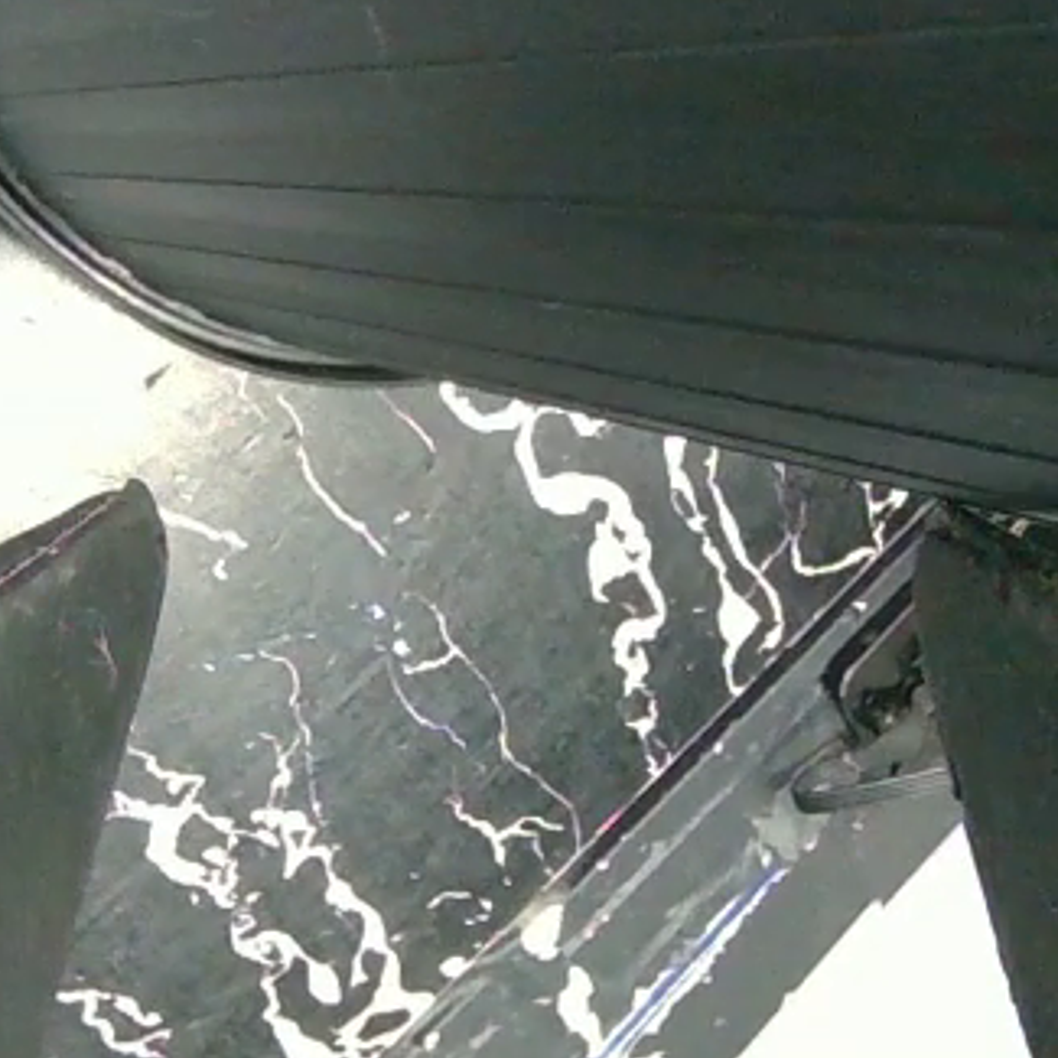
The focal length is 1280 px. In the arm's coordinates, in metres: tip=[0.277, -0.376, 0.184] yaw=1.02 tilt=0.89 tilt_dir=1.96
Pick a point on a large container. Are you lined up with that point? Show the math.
Large container: pixel (971, 37)
Spot straight below the gripper: (99, 338)
Error right in the picture ≈ 0.003 m
Error up in the picture ≈ 0.054 m
Picture right, in the arm's axes = (cos(yaw), sin(yaw)) = (cos(1.02), sin(1.02)) = (0.523, 0.852)
Picture up, in the arm's axes = (-sin(yaw), cos(yaw)) = (-0.852, 0.523)
Move = error right · picture right + error up · picture up = 0.003 · (0.523, 0.852) + 0.054 · (-0.852, 0.523) = (-0.044, 0.031) m
New position = tip + move = (0.277, -0.376) + (-0.044, 0.031) = (0.233, -0.345) m
Distance to move = √((-0.044)² + 0.031²) = 0.054 m
Lined up (within 0.02 m)? 0.054 ≥ 0.02, so no
